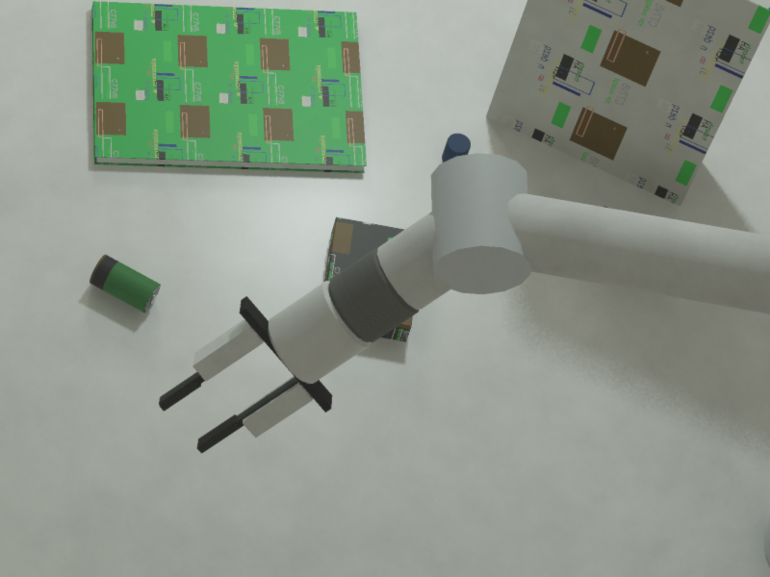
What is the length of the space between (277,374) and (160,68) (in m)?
0.287

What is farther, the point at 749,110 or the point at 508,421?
the point at 749,110

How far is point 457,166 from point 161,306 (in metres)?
0.387

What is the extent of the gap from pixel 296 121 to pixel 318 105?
2.5cm

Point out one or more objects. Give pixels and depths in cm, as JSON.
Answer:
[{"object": "battery", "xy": [124, 283], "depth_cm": 233.3}, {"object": "book", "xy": [226, 87], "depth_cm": 245.1}]

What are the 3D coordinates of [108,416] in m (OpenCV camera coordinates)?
(-0.213, 0.099, 2.302)

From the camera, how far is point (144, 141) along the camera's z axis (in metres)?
2.413

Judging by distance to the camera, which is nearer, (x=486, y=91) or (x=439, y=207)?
(x=439, y=207)

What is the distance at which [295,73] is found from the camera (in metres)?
2.469

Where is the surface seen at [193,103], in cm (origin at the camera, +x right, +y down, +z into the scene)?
(-15.6, -15.1, 243.9)

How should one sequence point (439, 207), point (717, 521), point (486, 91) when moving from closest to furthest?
point (439, 207) → point (717, 521) → point (486, 91)

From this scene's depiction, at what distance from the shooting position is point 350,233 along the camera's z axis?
238.6 cm

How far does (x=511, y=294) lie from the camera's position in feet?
7.919

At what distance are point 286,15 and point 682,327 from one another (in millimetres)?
421

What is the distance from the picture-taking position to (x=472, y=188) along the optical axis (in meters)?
2.046

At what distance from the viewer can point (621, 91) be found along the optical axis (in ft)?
7.837

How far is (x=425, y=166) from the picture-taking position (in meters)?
2.460

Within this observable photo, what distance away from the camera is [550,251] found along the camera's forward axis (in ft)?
6.675
